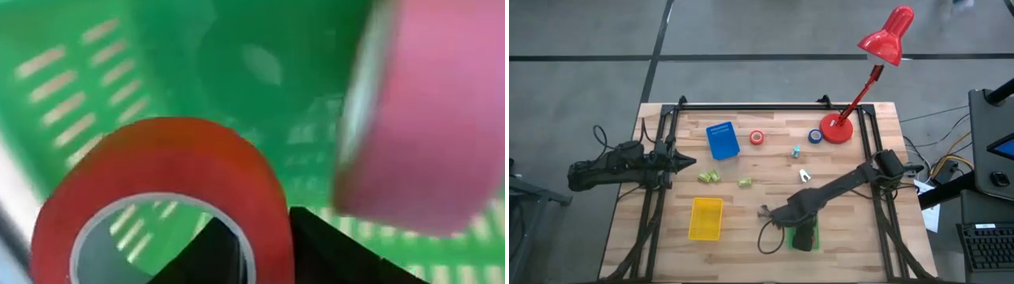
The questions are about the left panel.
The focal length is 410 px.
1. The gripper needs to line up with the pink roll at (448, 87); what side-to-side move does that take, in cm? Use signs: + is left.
-3.5
